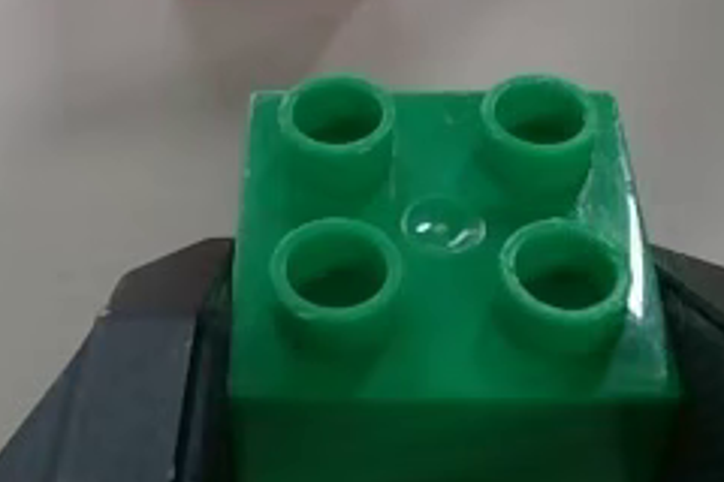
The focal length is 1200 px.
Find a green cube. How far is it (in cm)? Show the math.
Location: (447, 338)
Opposite edges: (233, 353), (668, 353)
Size in the image = 668 - 233 = 435 px
True size: about 2.9 cm
Distance from the camera = focal length * true size / size in the image = 1200 * 2.9 / 435 = 8.0 cm
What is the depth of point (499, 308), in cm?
7.9
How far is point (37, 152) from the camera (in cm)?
15.6
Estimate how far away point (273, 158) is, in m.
0.09
